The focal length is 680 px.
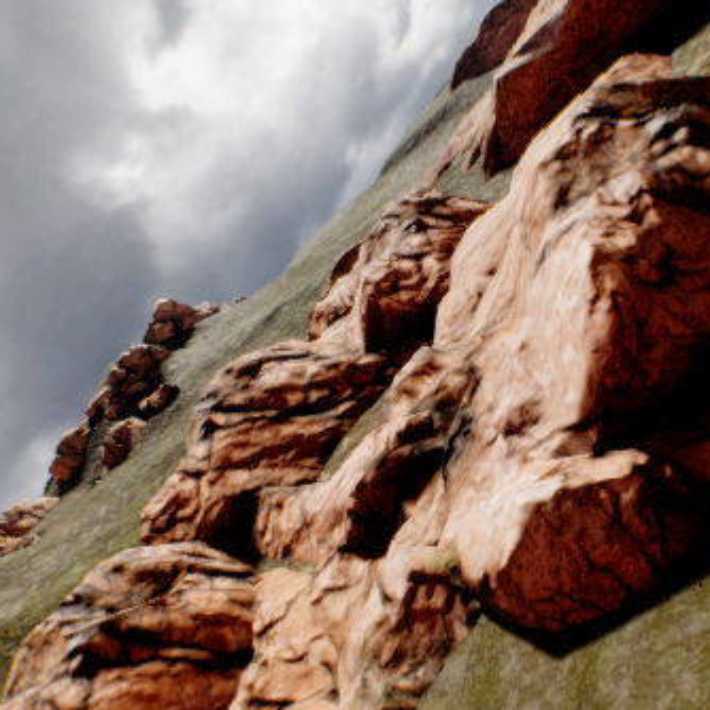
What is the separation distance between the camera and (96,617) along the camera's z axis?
93.5ft

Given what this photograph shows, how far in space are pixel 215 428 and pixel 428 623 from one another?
77.8 feet

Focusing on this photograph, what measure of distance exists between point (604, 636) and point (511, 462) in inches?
240

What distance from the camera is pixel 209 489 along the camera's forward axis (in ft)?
122

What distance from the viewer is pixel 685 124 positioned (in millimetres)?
19240

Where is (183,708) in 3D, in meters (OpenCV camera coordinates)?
(-6.06, 12.83, 24.45)

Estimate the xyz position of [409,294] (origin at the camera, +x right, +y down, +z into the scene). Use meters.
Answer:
(3.42, -3.44, 40.78)

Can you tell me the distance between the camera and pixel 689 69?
3846 centimetres

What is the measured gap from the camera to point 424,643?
18.3m

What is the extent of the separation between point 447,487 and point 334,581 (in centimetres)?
571

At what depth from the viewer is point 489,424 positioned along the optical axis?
2182 centimetres

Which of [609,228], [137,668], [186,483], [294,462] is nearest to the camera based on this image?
[609,228]

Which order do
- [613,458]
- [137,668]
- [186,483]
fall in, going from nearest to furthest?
[613,458]
[137,668]
[186,483]

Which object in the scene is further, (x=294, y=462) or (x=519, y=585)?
(x=294, y=462)

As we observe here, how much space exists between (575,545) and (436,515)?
7569 millimetres

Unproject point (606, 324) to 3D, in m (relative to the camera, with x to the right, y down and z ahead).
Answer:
(6.03, -0.69, 15.67)

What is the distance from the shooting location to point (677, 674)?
12.1 metres

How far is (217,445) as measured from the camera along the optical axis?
38.8m

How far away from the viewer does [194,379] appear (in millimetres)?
82652

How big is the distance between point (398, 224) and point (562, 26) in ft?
64.1

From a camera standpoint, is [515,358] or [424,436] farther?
[424,436]

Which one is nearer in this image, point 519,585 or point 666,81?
point 519,585

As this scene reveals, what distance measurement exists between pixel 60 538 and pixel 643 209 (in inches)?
2662
